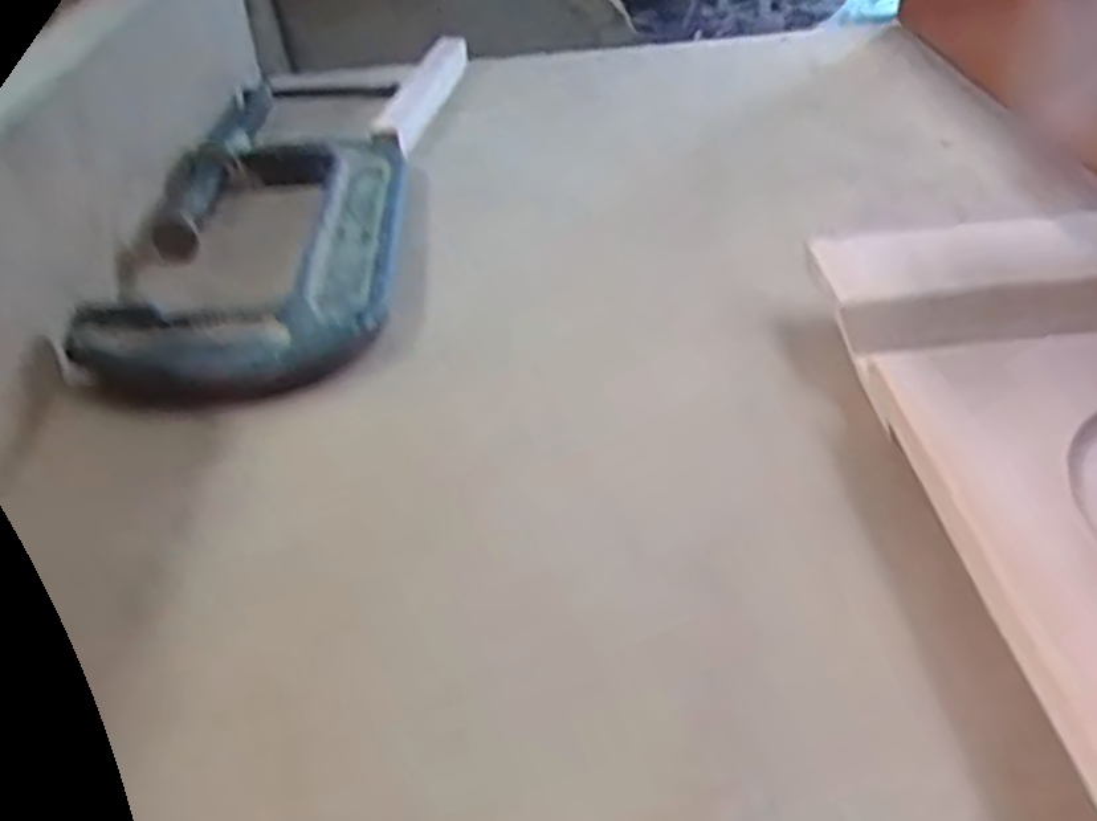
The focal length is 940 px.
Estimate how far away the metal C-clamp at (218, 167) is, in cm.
50.9
